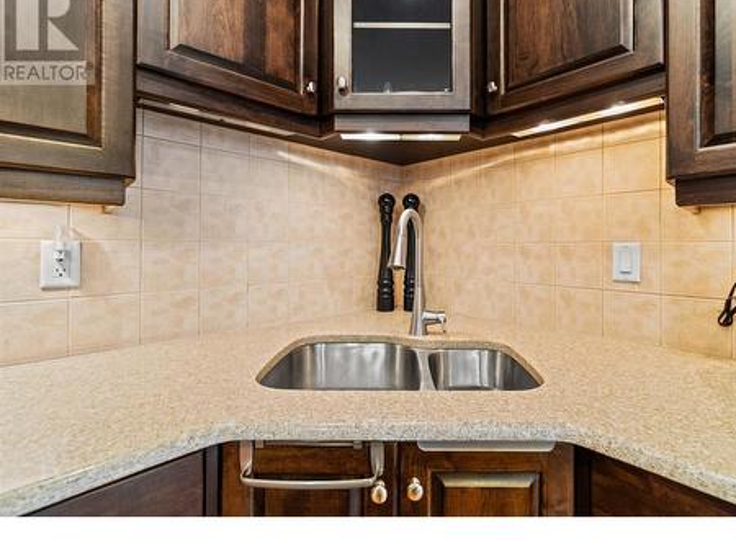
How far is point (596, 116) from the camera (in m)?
1.035
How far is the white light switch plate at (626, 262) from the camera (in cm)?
116.0
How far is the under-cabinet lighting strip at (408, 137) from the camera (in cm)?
118.5
